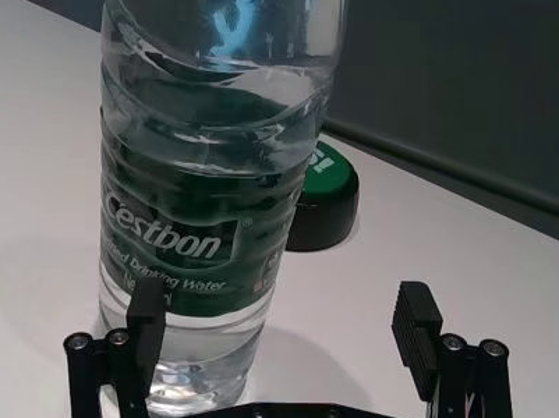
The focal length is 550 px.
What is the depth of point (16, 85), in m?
0.389
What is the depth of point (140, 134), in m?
0.132
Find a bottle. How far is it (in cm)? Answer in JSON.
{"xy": [215, 138], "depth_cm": 12.8}
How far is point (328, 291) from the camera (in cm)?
28.1
